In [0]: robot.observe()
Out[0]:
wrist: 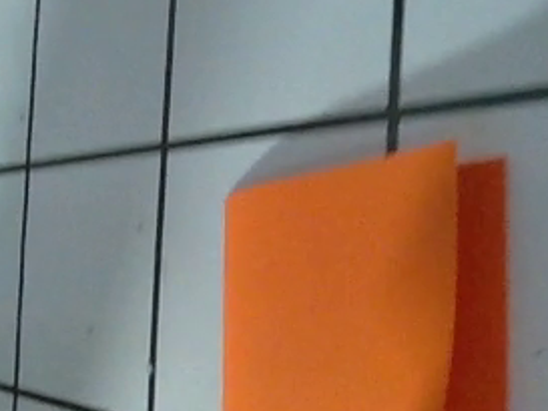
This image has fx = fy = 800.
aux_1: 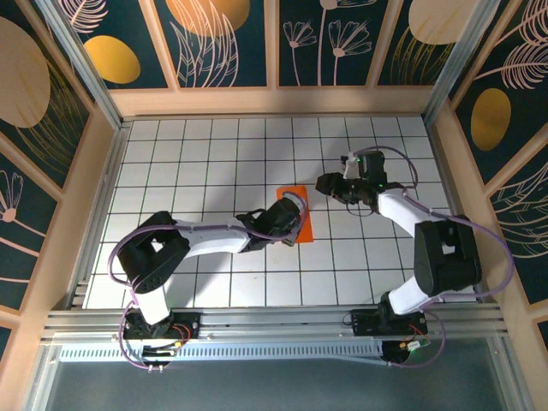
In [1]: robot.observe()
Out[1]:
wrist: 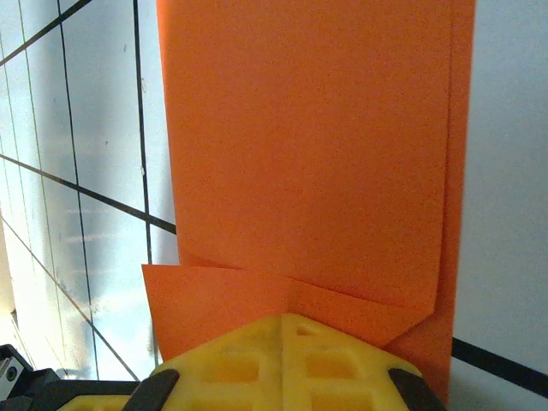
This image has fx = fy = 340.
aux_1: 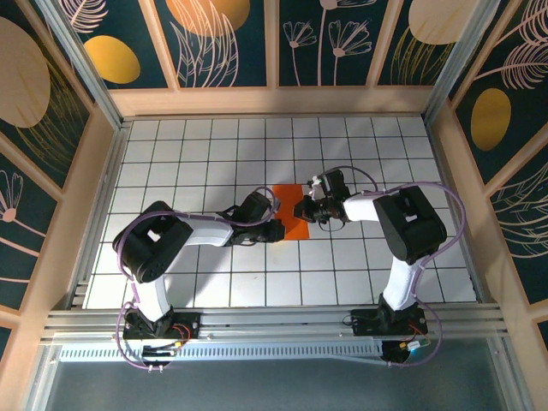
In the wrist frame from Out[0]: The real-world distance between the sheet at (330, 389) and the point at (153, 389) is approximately 8 cm.
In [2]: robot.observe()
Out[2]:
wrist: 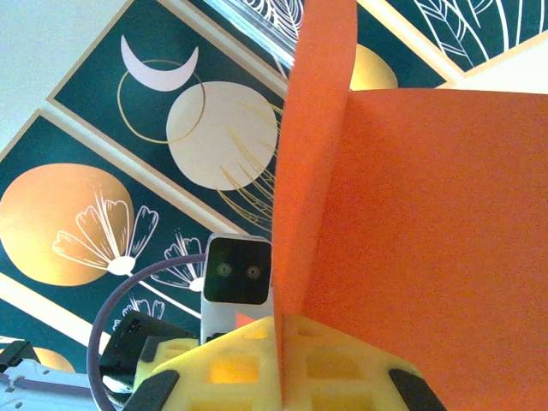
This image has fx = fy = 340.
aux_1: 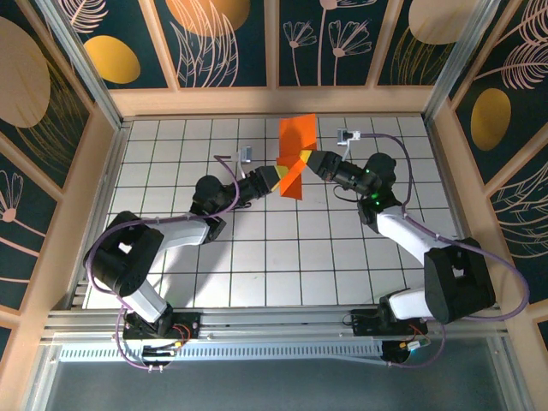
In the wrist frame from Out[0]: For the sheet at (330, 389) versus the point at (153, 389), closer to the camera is the sheet at (330, 389).
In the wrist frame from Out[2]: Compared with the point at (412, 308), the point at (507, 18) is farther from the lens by 29 cm.
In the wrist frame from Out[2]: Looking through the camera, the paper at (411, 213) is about 17 cm away.
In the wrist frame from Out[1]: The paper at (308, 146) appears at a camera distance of 8 cm.
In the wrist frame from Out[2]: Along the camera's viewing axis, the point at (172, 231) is 74 cm out.
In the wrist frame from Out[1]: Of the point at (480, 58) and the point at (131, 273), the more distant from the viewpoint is the point at (131, 273).
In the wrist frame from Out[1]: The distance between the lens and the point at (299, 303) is 9 cm.
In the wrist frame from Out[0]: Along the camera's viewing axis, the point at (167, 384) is 27 cm out.
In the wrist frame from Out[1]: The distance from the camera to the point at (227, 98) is 10 cm.
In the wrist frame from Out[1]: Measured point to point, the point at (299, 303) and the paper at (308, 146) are 4 cm apart.
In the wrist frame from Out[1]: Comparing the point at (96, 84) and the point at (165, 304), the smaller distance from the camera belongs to the point at (165, 304).
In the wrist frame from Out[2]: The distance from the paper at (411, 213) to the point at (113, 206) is 67 cm.
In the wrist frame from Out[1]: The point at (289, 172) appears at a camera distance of 9 cm.
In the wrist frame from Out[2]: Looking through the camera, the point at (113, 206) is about 70 cm away.
